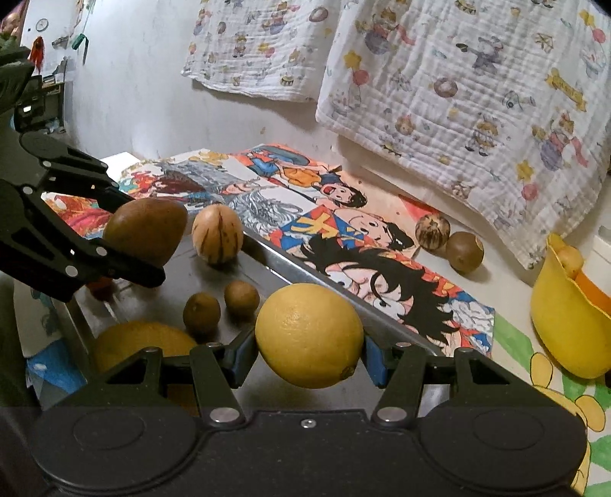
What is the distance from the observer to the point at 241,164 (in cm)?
44.8

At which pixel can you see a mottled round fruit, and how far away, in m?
(432,226), 0.355 m

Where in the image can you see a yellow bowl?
(558, 333)

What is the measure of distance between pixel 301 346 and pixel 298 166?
44.5cm

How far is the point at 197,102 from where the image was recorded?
68.3 centimetres

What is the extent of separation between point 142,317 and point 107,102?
163.8 cm

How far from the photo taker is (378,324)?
0.746 ft

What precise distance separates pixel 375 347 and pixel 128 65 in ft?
4.783

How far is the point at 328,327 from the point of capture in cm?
11.8

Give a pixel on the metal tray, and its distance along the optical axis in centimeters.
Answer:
[306, 268], 26.2 centimeters

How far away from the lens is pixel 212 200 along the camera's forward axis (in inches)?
13.32

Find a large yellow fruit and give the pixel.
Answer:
(141,344)

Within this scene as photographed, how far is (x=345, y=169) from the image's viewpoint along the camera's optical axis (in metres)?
0.508

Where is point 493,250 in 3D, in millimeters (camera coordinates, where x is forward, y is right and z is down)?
(391, 297, -21)

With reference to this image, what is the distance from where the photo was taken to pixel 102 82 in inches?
43.07

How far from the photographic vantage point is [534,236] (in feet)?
1.053

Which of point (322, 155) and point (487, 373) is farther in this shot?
point (322, 155)

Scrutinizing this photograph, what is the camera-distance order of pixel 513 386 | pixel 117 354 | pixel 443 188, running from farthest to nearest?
1. pixel 443 188
2. pixel 117 354
3. pixel 513 386

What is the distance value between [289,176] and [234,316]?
31.5cm

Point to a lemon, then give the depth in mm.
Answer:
(309, 335), 116 mm

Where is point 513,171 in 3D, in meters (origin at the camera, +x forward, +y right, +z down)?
(0.310, 0.285, -0.129)

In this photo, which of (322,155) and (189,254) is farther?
(322,155)

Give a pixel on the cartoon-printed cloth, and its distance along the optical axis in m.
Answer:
(344, 229), 0.358 m
